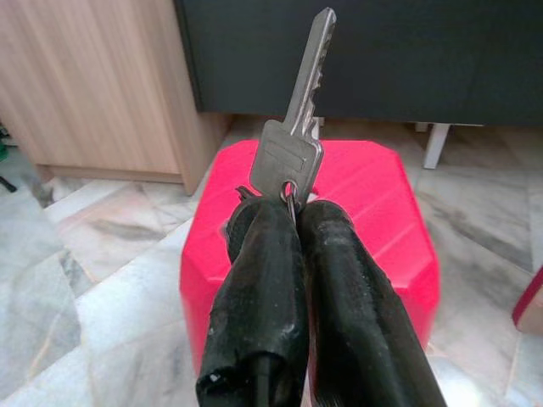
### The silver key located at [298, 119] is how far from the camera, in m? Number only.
0.102

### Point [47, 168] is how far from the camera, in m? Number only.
1.159

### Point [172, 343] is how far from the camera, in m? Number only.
0.725

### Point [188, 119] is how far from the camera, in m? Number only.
1.013

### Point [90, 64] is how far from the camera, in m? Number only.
0.856

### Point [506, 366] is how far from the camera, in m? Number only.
0.658

